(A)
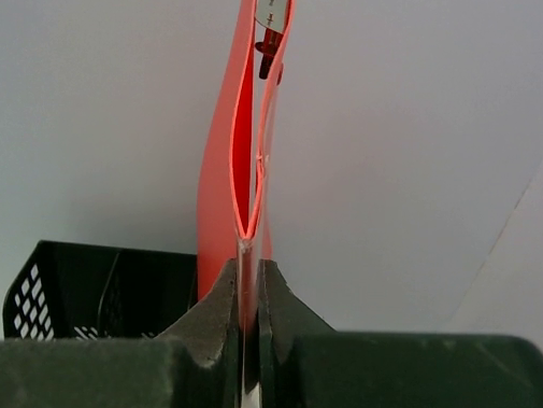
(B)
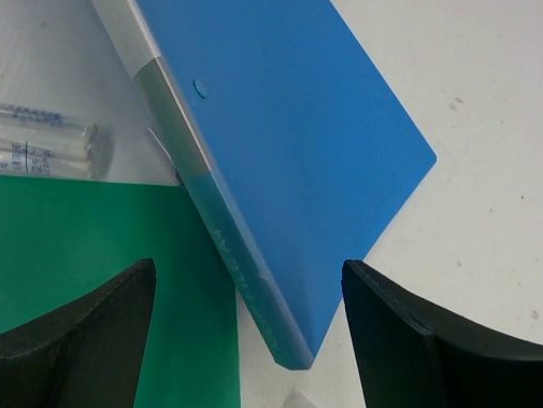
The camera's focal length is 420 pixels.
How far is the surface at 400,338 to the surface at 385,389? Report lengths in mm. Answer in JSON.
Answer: {"estimate_mm": 19}
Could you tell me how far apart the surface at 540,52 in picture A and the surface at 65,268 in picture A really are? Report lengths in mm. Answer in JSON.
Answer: {"estimate_mm": 514}
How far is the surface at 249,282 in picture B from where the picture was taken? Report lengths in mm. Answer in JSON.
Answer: {"estimate_mm": 151}
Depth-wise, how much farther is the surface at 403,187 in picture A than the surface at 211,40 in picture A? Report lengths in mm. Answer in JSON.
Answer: {"estimate_mm": 103}
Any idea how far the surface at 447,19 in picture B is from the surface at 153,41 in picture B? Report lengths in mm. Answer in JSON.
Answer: {"estimate_mm": 330}
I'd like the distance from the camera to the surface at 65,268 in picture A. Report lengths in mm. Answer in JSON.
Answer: {"estimate_mm": 442}
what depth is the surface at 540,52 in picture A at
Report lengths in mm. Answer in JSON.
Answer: {"estimate_mm": 395}
